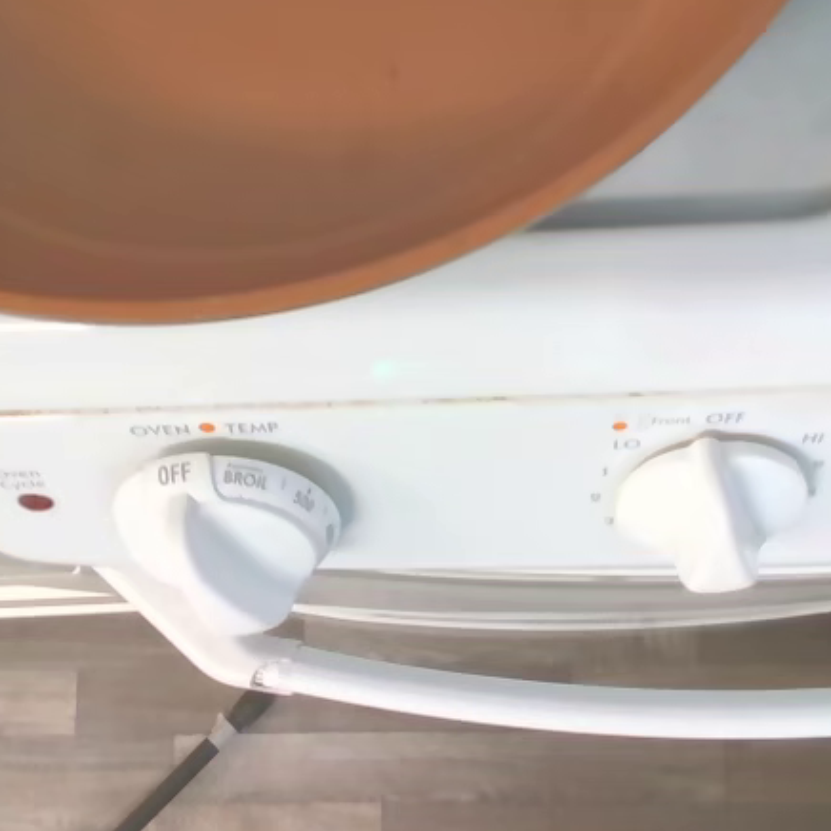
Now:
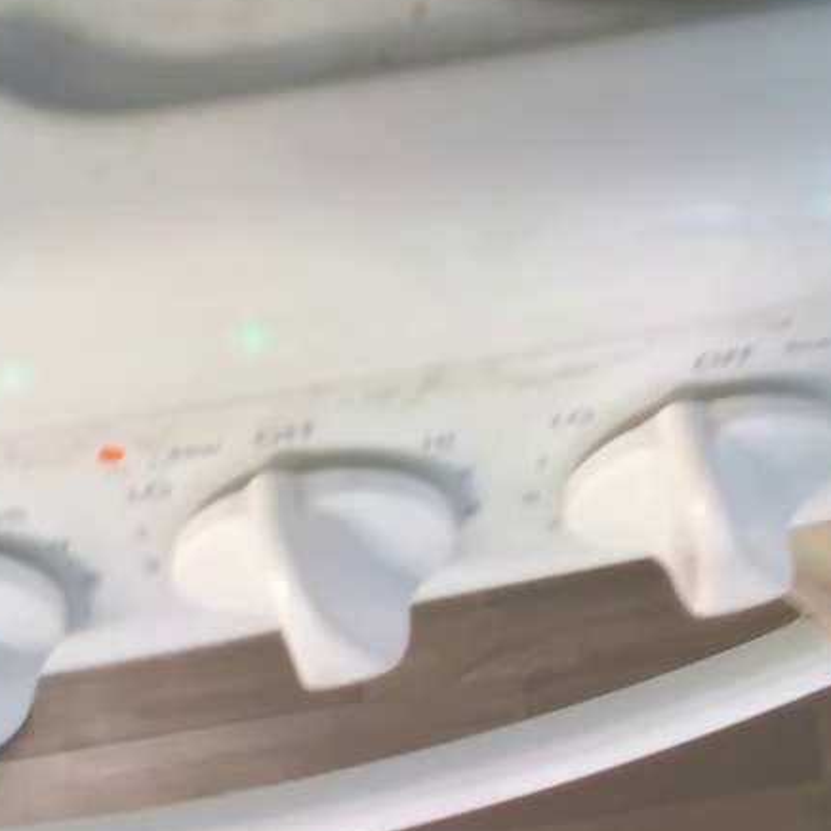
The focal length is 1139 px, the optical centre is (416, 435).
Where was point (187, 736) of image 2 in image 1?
[410, 736]
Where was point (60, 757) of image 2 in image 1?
[296, 737]
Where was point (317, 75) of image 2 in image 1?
out of view
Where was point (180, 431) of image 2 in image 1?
out of view
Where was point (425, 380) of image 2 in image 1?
out of view
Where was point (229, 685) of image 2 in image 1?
hidden
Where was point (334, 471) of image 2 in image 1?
out of view
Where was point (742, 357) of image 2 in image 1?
out of view
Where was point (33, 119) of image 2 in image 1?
out of view
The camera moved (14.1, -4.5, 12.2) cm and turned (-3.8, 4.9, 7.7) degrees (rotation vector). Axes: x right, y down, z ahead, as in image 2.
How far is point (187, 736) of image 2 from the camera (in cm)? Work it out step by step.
Same point in image 1: (410, 736)
Lens distortion: small
Corrected for the turn = (410, 736) rotated by (3.8, -4.9, -7.7) degrees = (348, 662)
Shift in x = 348 - 187 = 161 px
Pixels from centre = 348 - 416 = -68 px
Depth = (focal length · move right - pixels from centre · move ahead) / shift = (1139 · 14.1 - (-68) · 12.2) / 161 = (16059.9 - (-829.6)) / 161 = 16889.5 / 161 = 104.9 cm
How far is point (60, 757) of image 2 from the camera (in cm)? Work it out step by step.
Same point in image 1: (296, 737)
Lens distortion: small
Corrected for the turn = (296, 737) rotated by (3.8, -4.9, -7.7) degrees = (236, 680)
Shift in x = 236 - 60 = 176 px
Pixels from centre = 236 - 416 = -180 px
Depth = (focal length · move right - pixels from centre · move ahead) / shift = (1139 · 14.1 - (-180) · 12.2) / 176 = (16059.9 - (-2196)) / 176 = 18255.9 / 176 = 103.7 cm
